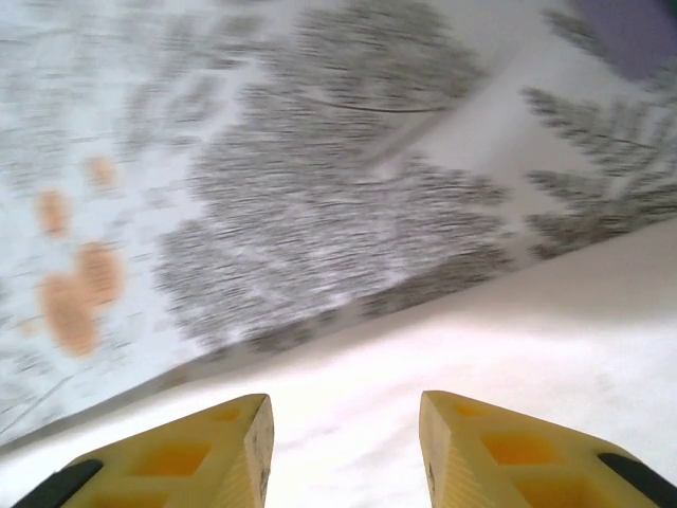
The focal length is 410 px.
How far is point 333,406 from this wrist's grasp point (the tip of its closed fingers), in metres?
0.068

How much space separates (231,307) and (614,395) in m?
0.133

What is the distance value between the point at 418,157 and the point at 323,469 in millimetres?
129

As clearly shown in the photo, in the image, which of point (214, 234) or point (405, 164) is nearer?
point (405, 164)

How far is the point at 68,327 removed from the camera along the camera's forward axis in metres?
0.220

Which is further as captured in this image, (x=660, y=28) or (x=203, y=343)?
(x=203, y=343)

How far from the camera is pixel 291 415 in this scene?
0.550ft

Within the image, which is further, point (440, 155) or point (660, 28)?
point (440, 155)

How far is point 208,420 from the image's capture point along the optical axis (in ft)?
0.249

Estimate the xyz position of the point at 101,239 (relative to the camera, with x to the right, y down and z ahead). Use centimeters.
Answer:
(-11.2, -0.6, 19.1)

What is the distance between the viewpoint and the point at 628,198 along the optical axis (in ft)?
0.335

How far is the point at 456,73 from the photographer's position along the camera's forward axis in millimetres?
112

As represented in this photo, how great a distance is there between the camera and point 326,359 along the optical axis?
154 millimetres

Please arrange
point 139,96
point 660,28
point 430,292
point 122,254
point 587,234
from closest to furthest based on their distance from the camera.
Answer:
1. point 660,28
2. point 587,234
3. point 430,292
4. point 139,96
5. point 122,254

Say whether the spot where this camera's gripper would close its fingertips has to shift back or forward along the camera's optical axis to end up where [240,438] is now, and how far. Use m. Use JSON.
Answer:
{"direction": "back", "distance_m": 0.024}

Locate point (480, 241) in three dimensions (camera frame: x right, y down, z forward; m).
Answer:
(0.040, -0.003, 0.120)

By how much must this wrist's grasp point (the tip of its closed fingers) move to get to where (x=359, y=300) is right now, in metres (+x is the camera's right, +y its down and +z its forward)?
(0.005, -0.020, 0.048)

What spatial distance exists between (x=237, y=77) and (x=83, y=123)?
85 mm

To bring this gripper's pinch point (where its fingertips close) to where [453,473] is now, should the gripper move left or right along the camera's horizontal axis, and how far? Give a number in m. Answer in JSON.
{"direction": "right", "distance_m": 0.018}

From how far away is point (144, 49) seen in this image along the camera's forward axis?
15.4cm

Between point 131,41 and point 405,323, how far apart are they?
146 mm

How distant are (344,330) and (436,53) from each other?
93mm

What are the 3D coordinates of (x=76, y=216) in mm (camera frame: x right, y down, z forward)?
(-126, -18, 194)

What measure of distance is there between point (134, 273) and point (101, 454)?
13.6 centimetres

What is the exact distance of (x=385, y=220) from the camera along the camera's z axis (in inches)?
5.14

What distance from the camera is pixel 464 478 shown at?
0.064 metres

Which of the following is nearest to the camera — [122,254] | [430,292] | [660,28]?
[660,28]
